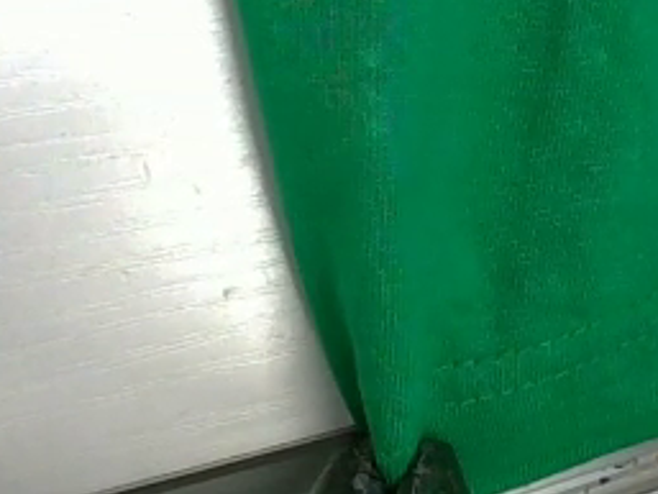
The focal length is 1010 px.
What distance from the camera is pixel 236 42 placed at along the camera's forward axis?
128 mm

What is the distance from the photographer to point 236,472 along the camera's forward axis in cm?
13.9

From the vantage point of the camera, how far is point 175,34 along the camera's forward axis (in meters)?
0.125

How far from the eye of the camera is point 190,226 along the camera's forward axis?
13.0cm

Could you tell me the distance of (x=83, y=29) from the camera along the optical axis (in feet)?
0.398

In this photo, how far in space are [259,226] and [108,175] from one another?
2.0 cm

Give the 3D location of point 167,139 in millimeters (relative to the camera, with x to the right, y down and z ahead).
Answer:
(-19, -13, 127)

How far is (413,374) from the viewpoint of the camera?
0.449ft

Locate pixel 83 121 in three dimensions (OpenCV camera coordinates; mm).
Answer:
(-28, -14, 123)

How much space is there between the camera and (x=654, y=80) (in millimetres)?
142

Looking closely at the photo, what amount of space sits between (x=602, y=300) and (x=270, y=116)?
5.6cm

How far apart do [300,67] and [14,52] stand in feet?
0.107

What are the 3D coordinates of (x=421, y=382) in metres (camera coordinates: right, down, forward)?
(0.013, 0.019, 0.139)

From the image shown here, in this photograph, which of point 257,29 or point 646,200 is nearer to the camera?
point 257,29

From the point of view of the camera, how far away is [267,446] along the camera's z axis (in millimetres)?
139

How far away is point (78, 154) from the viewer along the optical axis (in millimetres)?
124

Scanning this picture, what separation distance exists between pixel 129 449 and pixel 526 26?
7.7 centimetres

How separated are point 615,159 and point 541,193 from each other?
1.2cm
